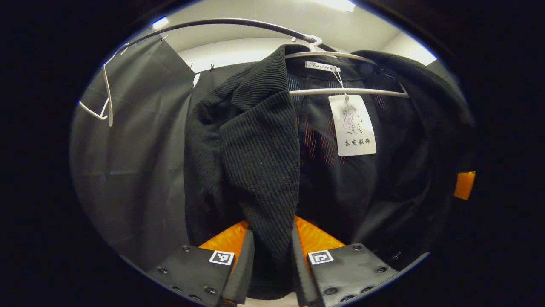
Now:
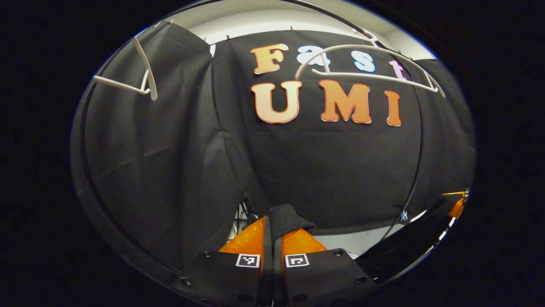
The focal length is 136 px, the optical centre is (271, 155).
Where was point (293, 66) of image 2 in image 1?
hidden
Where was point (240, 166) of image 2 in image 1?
hidden
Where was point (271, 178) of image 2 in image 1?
hidden
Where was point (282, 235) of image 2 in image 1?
on the gripper
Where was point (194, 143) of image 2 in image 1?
[160, 173]
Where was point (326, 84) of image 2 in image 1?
hidden
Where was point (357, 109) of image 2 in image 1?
hidden
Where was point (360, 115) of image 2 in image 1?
hidden
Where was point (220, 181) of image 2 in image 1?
[181, 214]
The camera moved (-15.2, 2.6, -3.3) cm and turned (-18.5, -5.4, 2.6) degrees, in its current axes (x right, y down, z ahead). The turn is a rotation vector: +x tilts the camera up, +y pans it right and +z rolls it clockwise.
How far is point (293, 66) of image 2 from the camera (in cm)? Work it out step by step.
In image 1: hidden, so can't triangulate
Depth by eye ≈ 67.3 cm
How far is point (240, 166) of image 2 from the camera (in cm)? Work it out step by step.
In image 1: hidden, so can't triangulate
Depth by eye ≈ 94.8 cm
